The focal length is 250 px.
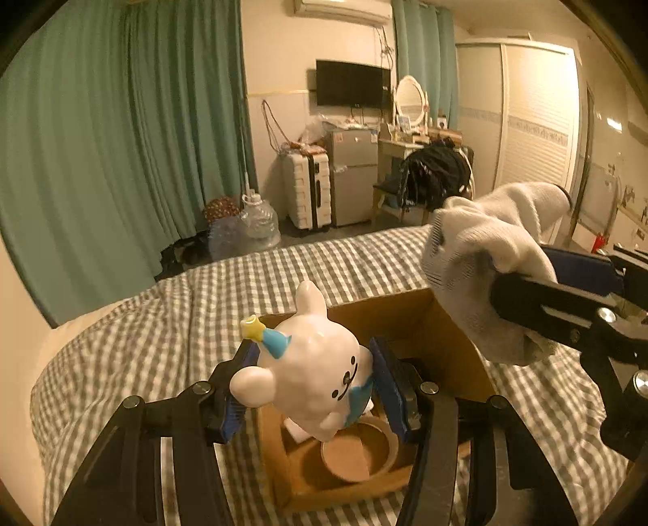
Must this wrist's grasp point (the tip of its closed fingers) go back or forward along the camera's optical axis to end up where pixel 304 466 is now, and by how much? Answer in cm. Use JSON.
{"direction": "forward", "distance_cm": 8.9}

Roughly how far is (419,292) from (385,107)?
231.8 centimetres

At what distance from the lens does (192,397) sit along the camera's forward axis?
2.59 inches

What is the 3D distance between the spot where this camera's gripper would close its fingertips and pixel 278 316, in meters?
0.122

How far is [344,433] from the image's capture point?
0.819ft

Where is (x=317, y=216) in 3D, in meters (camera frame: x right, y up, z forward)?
(0.016, 0.466, 1.884)

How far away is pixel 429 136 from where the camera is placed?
1.936 metres

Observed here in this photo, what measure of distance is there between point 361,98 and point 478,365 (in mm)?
2282

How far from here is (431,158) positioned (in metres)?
1.164

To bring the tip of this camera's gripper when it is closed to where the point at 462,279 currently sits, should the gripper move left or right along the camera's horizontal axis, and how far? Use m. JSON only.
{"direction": "right", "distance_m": 0.058}

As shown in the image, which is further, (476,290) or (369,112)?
(369,112)

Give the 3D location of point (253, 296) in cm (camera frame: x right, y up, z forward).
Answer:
(-10.0, -3.1, 39.5)

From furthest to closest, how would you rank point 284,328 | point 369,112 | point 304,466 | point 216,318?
1. point 369,112
2. point 216,318
3. point 304,466
4. point 284,328

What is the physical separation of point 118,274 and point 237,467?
3.934 feet

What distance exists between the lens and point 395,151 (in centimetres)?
184.1

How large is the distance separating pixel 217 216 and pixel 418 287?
1904mm

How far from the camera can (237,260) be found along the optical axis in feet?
1.565

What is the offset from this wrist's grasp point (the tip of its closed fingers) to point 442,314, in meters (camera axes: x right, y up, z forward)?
(0.152, -0.011, 0.138)

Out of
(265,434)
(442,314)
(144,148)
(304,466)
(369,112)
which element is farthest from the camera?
(369,112)

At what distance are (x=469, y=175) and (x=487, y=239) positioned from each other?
1472 millimetres

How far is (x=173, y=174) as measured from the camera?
1703mm

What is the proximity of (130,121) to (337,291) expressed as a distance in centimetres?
203.3

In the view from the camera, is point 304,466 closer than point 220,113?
Yes

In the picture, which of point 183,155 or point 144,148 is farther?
point 183,155

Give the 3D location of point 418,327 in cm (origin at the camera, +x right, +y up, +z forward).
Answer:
(14.4, -7.1, 32.4)

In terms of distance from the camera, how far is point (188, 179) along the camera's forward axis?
5.945 feet

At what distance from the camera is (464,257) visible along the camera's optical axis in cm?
8.2
